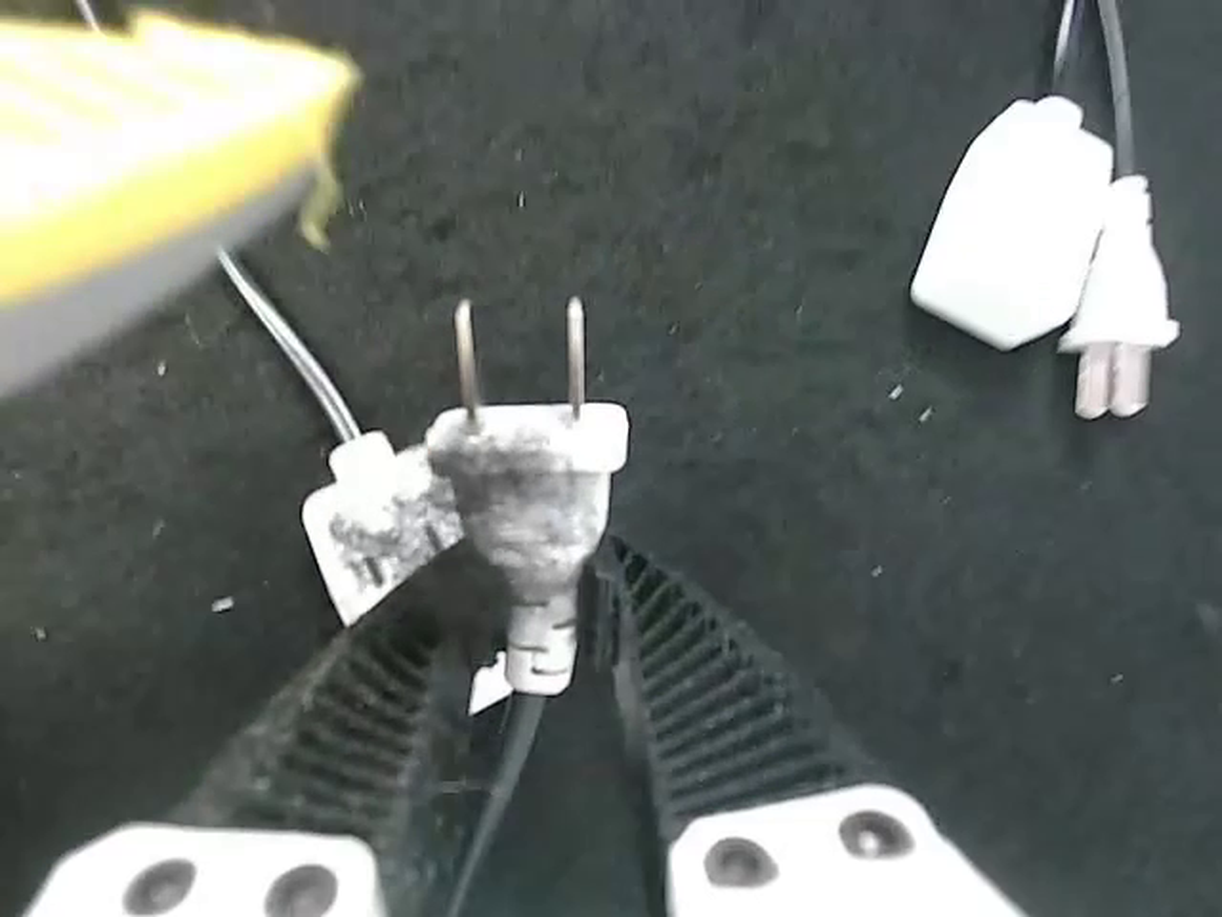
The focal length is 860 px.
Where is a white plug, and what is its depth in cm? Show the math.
Pixel: (1121, 323)
Opposite edges: (1086, 288), (1167, 315)
Apparent span = √((1167 - 1086)² + (315 - 288)²) = 85 px
True span ≈ 1.8 cm
Depth = focal length × true span / apparent span = 860 × 1.8 / 85 = 18.2 cm
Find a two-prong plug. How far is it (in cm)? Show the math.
Pixel: (527, 469)
Opposite edges: (434, 467), (608, 510)
Apparent span = √((608 - 434)² + (510 - 467)²) = 179 px
True span ≈ 2.3 cm
Depth = focal length × true span / apparent span = 860 × 2.3 / 179 = 11.1 cm
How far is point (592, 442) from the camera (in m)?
0.10
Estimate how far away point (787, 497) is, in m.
0.19
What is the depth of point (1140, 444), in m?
0.21
